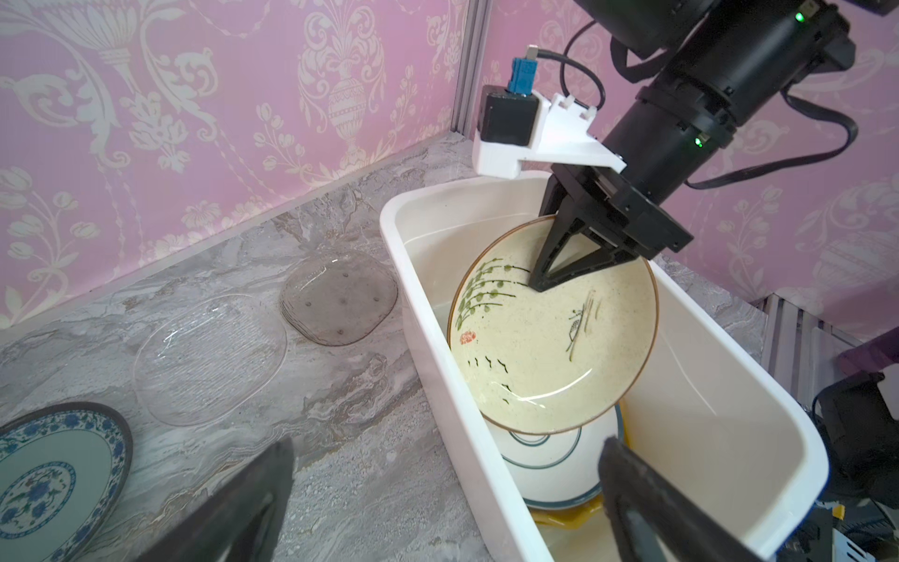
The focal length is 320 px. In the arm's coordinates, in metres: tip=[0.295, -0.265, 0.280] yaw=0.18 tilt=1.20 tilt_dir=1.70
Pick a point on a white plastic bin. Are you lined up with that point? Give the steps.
White plastic bin: at (719, 428)
Spot straight below the gripper: (408, 536)
Offset right in the image ≈ 0.248 m
Offset up in the image ≈ 0.060 m
Image right, in the arm's axes = (cos(yaw), sin(yaw)) = (cos(0.18), sin(0.18)) = (0.984, 0.179)
Image up, in the arm's axes = (-sin(yaw), cos(yaw)) = (-0.179, 0.984)
Move = offset right · image right + offset up · image up = 0.248 · (0.984, 0.179) + 0.060 · (-0.179, 0.984) = (0.233, 0.103) m
Goal = tip + move = (0.295, -0.265) + (0.233, 0.103) = (0.528, -0.162) m
Distance to move = √(0.233² + 0.103²) = 0.255 m
Lined up (within 0.02 m)? 0.255 ≥ 0.02, so no
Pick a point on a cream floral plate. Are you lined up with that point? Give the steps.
Cream floral plate: at (550, 352)
Spot straight below the gripper: (408, 536)
Offset right in the image ≈ 0.111 m
Offset up in the image ≈ 0.113 m
Image right, in the arm's axes = (cos(yaw), sin(yaw)) = (cos(0.18), sin(0.18)) = (0.984, 0.179)
Image up, in the arm's axes = (-sin(yaw), cos(yaw)) = (-0.179, 0.984)
Move = offset right · image right + offset up · image up = 0.111 · (0.984, 0.179) + 0.113 · (-0.179, 0.984) = (0.089, 0.131) m
Goal = tip + move = (0.295, -0.265) + (0.089, 0.131) = (0.384, -0.134) m
Distance to move = √(0.089² + 0.131²) = 0.158 m
Lined up (within 0.02 m)? 0.158 ≥ 0.02, so no
